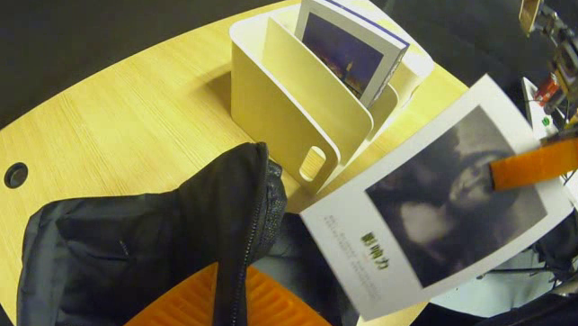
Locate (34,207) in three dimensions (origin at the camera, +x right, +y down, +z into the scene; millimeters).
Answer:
(-377, 82, 304)

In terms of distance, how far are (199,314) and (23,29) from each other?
453 millimetres

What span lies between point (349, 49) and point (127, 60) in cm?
42.2

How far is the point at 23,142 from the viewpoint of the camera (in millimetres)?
337

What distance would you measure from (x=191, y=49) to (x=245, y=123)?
0.248 metres

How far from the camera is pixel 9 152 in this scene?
319mm

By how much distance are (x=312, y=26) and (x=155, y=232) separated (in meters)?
0.370

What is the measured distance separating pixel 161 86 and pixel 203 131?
5.42 inches

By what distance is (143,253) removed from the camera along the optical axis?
0.289m

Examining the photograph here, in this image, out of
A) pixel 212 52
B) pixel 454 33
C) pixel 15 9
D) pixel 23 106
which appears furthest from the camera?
pixel 454 33

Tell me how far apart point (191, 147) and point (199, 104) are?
97 millimetres

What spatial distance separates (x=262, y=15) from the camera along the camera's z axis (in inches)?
13.95

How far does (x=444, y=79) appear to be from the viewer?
28.89 inches

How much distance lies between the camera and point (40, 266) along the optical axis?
0.227 meters

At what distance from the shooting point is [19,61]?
0.862 feet

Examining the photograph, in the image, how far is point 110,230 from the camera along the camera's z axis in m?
0.286

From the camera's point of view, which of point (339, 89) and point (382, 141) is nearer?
point (339, 89)

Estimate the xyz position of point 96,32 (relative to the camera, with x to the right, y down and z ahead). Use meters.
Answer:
(-0.309, -0.252, 0.355)

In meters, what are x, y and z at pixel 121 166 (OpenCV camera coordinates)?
(-0.253, 0.007, 0.385)

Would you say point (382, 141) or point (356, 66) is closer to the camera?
point (356, 66)

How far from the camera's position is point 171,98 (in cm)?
46.7

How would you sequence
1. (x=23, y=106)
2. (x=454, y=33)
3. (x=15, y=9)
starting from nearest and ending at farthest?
1. (x=15, y=9)
2. (x=23, y=106)
3. (x=454, y=33)

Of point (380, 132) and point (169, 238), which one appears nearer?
point (169, 238)
